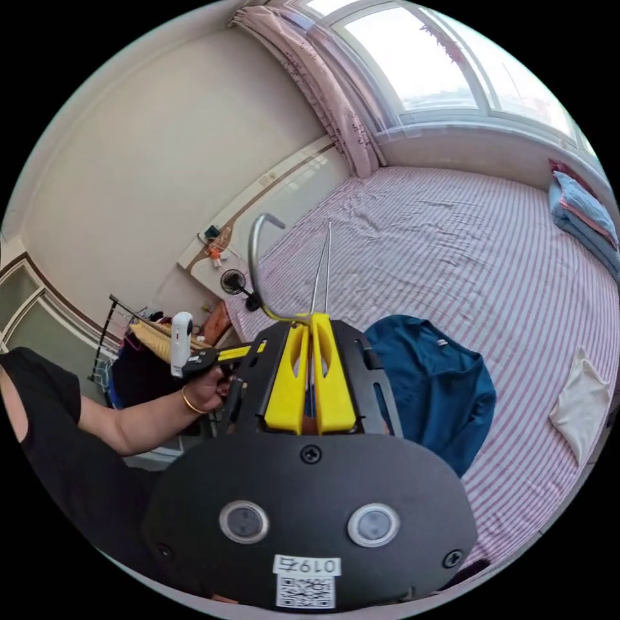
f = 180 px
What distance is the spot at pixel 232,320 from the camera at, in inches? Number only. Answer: 48.0
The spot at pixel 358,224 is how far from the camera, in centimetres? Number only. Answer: 101.2
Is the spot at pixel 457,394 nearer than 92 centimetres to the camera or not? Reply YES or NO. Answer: YES
